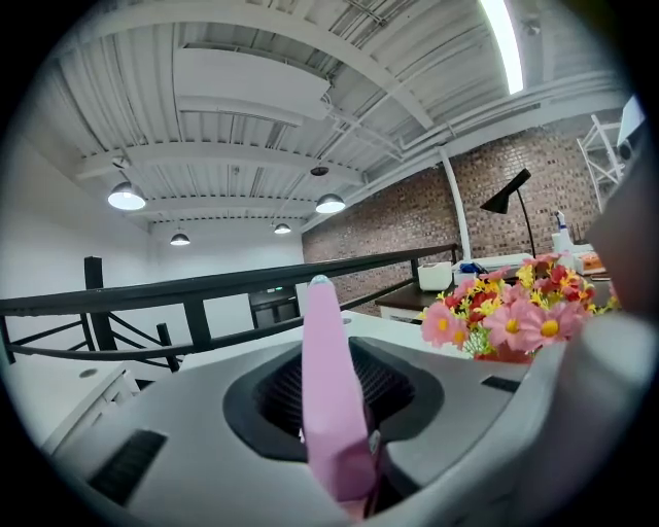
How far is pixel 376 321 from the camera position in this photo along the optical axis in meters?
0.49

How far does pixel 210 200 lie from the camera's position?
3006 mm

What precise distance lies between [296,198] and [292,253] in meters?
1.97

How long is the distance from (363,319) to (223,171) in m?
3.43

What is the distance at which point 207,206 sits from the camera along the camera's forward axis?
2.97 m

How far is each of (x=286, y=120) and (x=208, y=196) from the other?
2.83 m

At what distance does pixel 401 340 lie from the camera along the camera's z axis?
0.34 metres

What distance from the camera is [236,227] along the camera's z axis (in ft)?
14.05

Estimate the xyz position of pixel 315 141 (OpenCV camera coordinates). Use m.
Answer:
(-0.235, -2.073, 2.233)

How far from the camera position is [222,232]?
13.253 ft

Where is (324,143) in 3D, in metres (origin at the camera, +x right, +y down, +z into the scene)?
(-0.080, -2.102, 2.322)

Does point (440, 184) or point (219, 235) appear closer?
point (440, 184)

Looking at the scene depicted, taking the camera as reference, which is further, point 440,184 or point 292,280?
point 440,184

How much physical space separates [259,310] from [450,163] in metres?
5.73

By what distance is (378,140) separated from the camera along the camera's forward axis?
7.126 ft

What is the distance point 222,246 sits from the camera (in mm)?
4010

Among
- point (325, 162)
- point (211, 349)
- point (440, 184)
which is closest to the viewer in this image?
point (211, 349)

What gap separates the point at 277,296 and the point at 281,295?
14.0 cm

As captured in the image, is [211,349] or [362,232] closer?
[211,349]

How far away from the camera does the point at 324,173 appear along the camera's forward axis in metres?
2.34

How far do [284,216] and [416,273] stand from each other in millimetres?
4969

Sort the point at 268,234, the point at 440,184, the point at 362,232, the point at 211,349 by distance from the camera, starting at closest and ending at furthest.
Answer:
the point at 211,349 → the point at 440,184 → the point at 362,232 → the point at 268,234

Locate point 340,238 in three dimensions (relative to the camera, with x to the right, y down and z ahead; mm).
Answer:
(316, -735, 4474)
